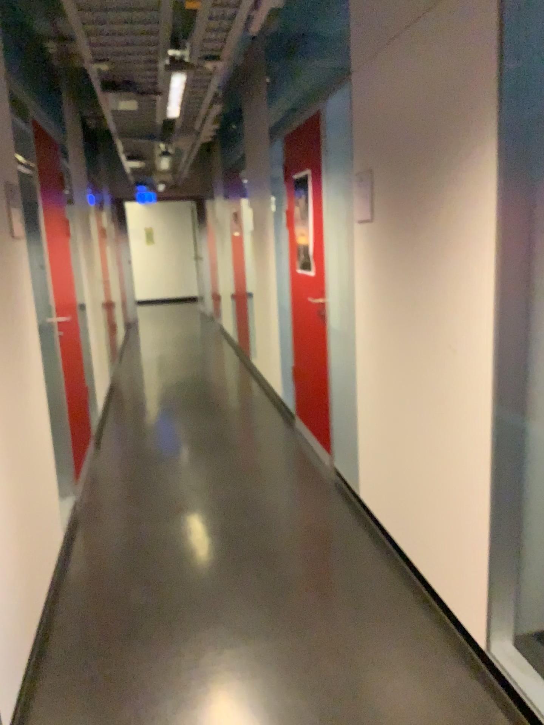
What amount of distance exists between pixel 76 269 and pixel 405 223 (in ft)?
8.40

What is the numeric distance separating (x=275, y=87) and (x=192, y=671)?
4.15m

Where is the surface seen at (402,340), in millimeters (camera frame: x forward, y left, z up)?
(2465, -530, 59)

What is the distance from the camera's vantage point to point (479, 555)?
200 centimetres

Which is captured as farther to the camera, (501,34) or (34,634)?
(34,634)

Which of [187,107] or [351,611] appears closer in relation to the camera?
[351,611]

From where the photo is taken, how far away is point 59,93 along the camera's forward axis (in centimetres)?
434

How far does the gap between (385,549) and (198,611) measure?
908 mm

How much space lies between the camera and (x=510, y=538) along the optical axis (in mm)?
1954

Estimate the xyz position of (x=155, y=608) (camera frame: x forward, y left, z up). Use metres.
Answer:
(2.47, 0.47, -1.03)

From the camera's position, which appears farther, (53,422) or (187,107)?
(187,107)

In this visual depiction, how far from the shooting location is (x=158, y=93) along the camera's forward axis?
3260 mm

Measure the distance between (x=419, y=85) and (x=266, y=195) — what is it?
267 cm

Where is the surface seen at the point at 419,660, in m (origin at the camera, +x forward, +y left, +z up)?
(2.11, -0.51, -1.05)

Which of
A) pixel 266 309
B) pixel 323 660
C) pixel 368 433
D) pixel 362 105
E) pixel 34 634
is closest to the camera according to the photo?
pixel 323 660

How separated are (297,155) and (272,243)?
0.78 metres

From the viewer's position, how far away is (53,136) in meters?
4.24

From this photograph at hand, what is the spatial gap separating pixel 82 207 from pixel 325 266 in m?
1.99

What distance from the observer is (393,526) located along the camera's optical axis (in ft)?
8.89

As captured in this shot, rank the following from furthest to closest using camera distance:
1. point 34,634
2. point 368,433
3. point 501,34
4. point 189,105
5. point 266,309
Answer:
point 266,309, point 189,105, point 368,433, point 34,634, point 501,34

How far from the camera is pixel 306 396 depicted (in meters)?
4.03

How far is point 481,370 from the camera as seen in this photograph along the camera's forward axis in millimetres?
1896

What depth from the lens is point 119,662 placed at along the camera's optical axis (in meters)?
2.16
